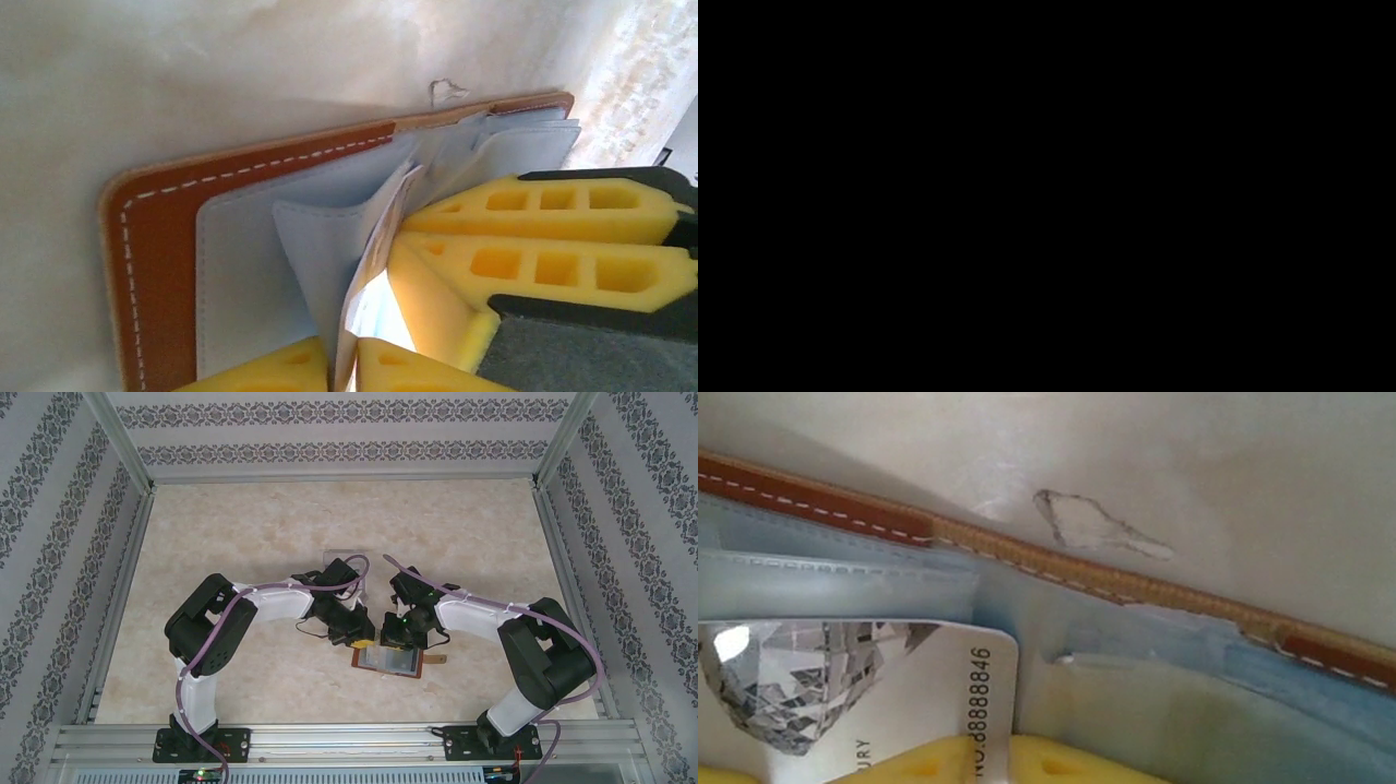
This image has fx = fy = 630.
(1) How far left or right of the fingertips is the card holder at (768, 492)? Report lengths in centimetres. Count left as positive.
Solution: 3.2
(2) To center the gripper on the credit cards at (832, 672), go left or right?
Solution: left
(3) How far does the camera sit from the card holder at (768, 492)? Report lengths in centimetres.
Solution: 8.9
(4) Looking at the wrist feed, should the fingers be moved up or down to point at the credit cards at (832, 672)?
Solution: up
